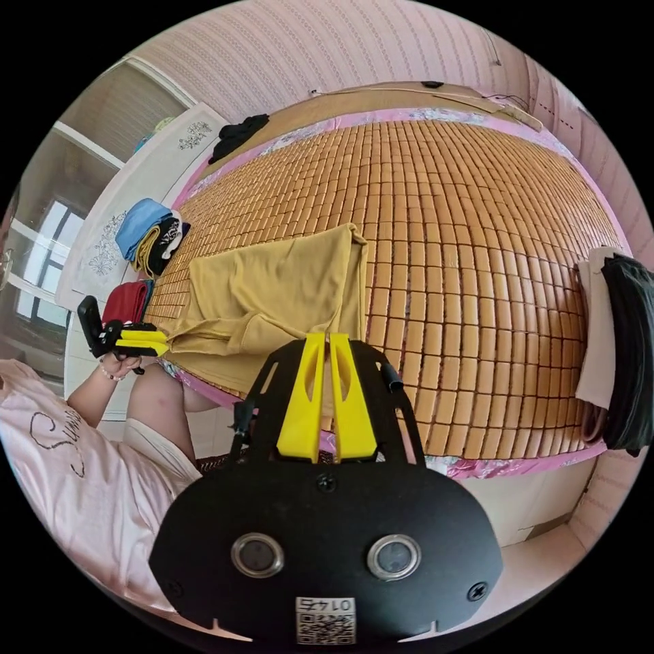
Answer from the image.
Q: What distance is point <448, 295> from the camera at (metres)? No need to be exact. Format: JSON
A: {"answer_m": 0.23}
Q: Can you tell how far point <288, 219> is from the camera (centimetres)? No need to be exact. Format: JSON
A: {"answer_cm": 38}
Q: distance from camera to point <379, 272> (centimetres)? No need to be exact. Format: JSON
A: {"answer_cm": 27}
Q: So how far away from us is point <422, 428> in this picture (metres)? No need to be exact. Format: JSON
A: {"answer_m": 0.20}
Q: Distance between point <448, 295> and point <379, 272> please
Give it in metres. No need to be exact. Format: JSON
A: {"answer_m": 0.10}
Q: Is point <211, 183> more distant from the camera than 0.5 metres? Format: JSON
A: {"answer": true}
